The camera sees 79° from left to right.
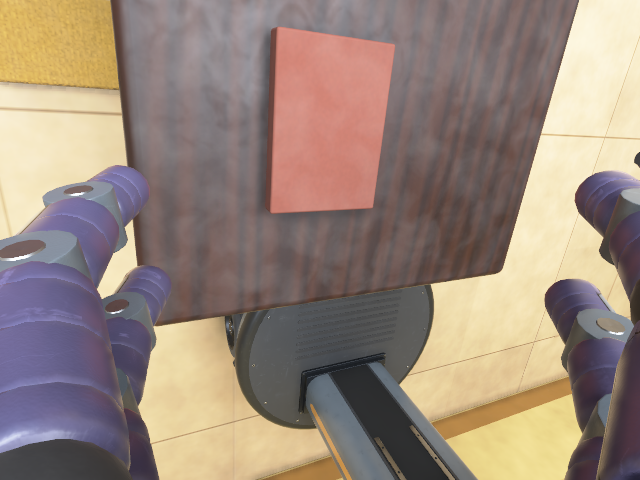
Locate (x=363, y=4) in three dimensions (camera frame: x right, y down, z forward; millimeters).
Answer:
(44, -241, 394)

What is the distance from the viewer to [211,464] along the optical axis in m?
1.357

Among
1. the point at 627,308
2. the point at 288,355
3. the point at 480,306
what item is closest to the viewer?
the point at 288,355

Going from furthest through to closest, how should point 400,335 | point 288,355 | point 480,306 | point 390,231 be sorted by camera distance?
point 480,306 → point 400,335 → point 288,355 → point 390,231

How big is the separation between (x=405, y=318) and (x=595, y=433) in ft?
3.379

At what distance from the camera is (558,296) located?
0.487ft

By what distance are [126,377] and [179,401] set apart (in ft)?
4.108

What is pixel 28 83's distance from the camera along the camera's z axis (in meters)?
0.767

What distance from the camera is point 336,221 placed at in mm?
478

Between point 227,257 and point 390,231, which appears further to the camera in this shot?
point 390,231

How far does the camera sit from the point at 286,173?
405 millimetres

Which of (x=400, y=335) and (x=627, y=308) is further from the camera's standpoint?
(x=627, y=308)

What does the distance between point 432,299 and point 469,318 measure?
2.076 feet

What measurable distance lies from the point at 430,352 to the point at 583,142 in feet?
3.405

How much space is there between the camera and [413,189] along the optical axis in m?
0.508

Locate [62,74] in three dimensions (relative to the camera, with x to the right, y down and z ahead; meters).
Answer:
(-0.521, -0.335, 0.780)

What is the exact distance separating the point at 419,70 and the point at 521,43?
0.516 feet

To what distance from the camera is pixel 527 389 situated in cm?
207.0

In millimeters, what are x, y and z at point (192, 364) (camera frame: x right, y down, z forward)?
(-388, 379, 1174)

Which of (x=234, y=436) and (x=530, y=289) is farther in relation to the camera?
(x=530, y=289)

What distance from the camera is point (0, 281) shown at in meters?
0.071

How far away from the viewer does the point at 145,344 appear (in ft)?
0.430

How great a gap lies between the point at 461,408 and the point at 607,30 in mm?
1677
